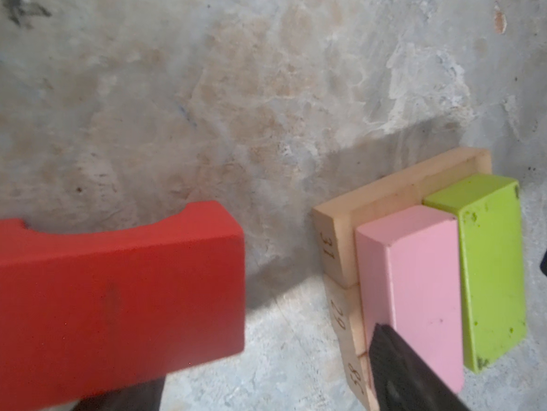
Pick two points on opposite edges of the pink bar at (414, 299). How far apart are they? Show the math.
Physical size ≈ 3.3 cm
Edges: (361, 301), (461, 298)
Size in pixels = √((461 − 361)² + (301 − 298)²) = 100 px
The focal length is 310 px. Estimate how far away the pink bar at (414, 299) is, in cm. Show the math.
Distance = focal length × physical size / size in pixels = 310 × 3.3 / 100 = 10.2 cm
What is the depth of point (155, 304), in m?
0.070
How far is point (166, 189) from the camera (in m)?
0.094
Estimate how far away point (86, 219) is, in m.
0.087
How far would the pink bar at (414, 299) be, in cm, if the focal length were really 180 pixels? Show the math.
Distance = focal length × physical size / size in pixels = 180 × 3.3 / 100 = 5.9 cm
